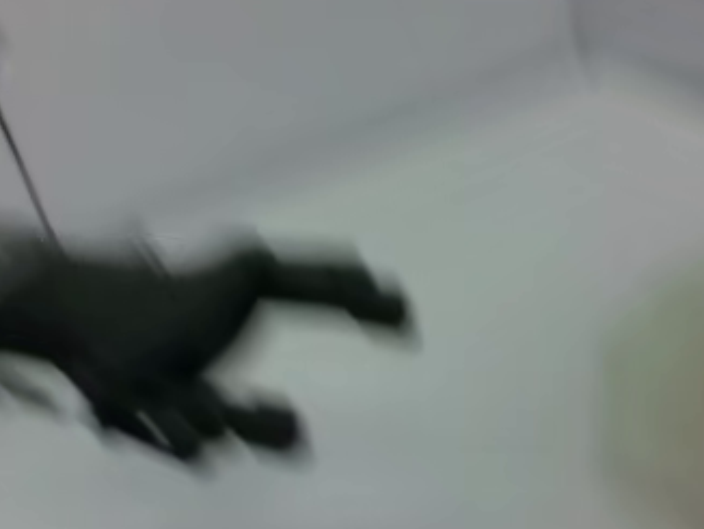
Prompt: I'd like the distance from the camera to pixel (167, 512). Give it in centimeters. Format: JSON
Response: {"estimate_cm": 60.7}

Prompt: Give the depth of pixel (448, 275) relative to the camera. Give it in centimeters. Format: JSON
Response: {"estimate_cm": 75.5}

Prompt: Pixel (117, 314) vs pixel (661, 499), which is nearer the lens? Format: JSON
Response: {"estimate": "pixel (117, 314)"}

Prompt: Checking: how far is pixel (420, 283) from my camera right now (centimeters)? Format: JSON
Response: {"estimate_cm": 75.3}

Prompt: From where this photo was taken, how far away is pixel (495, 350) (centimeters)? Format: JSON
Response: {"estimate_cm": 66.5}

